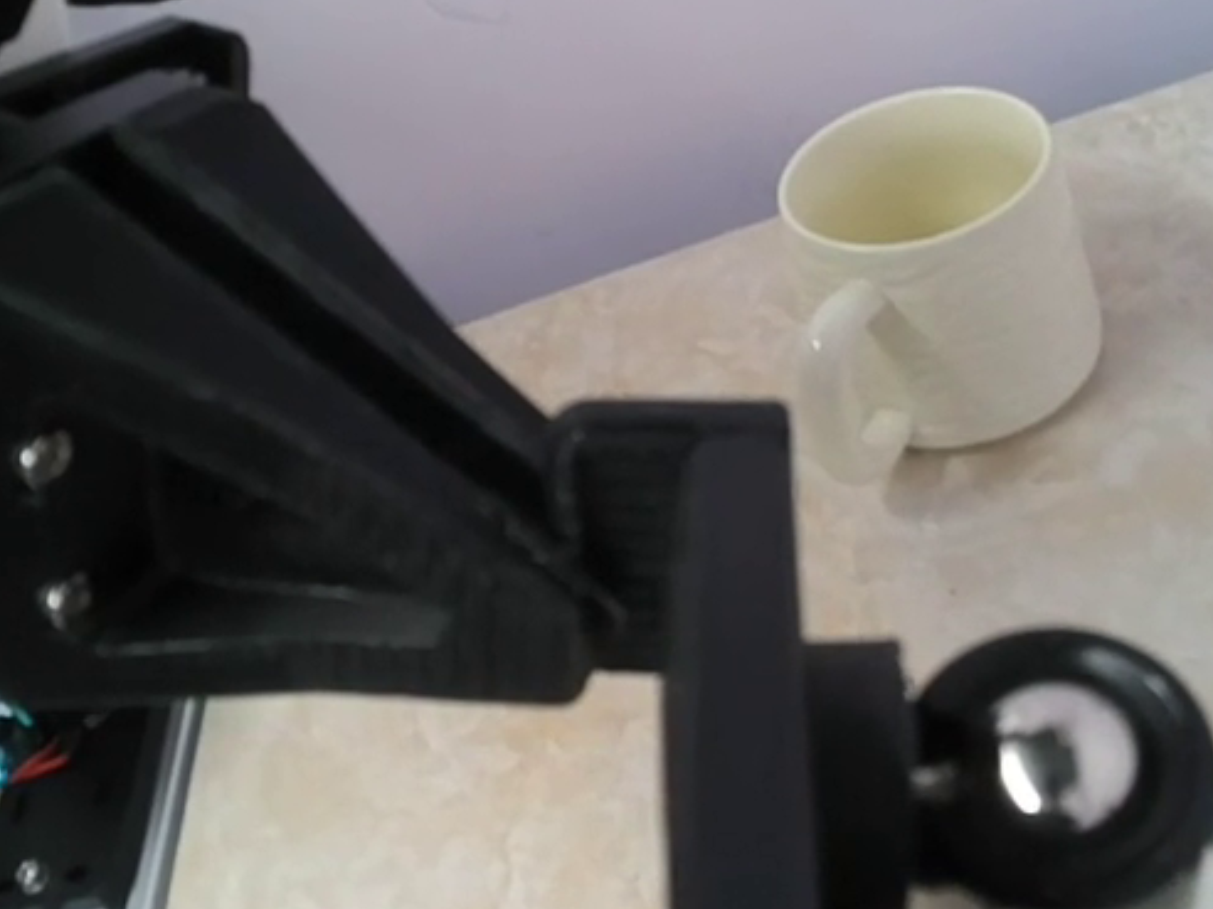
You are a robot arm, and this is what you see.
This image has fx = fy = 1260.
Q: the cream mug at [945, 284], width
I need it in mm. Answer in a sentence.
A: The real-world width of the cream mug at [945, 284] is close to 94 millimeters.
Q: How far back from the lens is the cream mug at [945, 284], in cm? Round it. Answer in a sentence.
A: Looking through the camera, the cream mug at [945, 284] is about 37 centimeters away.
